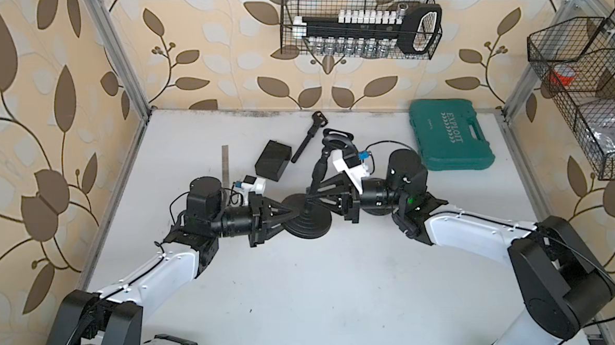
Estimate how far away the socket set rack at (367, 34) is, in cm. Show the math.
Endpoints: (367, 11), (367, 56)
Physical size ≈ 10.5 cm
Size in pixels = 56 − 11 = 45 px
Focal length ≈ 380 px
Distance = focal length × physical size ÷ size in pixels = 380 × 10.5 ÷ 45 = 88.7 cm
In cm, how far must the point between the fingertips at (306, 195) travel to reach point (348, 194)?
8.7
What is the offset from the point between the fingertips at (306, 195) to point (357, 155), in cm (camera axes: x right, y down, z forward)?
9.1, -8.2, -6.8
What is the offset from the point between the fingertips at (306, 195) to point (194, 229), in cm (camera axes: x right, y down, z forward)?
-20.2, 5.2, -7.3
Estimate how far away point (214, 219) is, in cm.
69.0
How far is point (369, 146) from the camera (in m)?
0.689
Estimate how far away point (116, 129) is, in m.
1.084
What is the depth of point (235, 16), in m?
1.009
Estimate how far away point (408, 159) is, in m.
0.684
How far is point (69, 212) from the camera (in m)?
0.880
